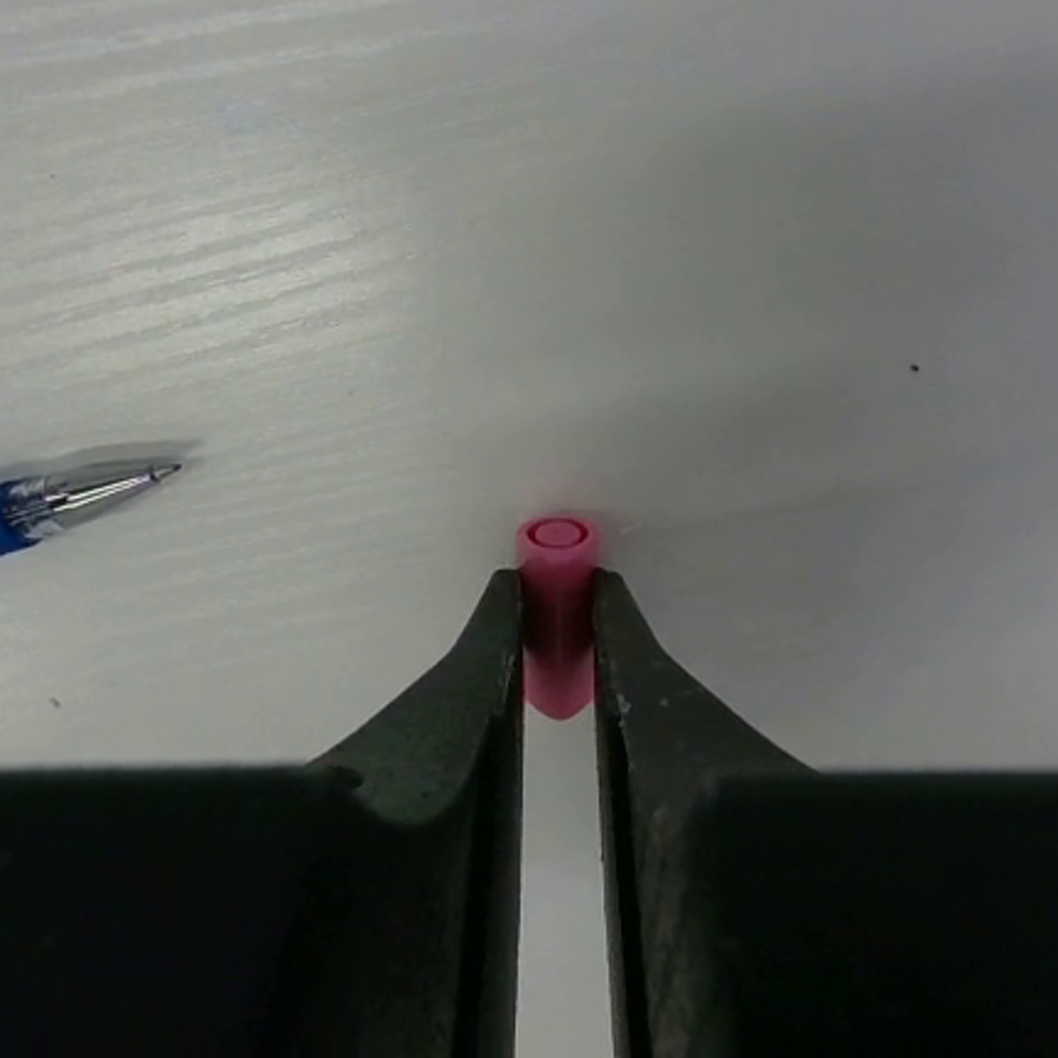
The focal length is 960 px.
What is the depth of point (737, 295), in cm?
13.5
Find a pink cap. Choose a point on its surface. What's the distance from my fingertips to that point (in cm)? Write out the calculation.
Where the fingertips would meet: pixel (558, 605), depth ≈ 14.9 cm
Pink cap: pixel (560, 548), depth ≈ 14.0 cm
Ahead = object depth − fingertip depth = 14.0 − 14.9 = -0.9 cm
Right of the fingertips ≈ 0.1 cm
Down from the fingertips ≈ -1.0 cm
Total distance = √(ahead² + right² + down²) = √((-0.9)² + 0.1² + (-1.0)²) = 1.3 cm
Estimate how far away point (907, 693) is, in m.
0.169
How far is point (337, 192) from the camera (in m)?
0.126
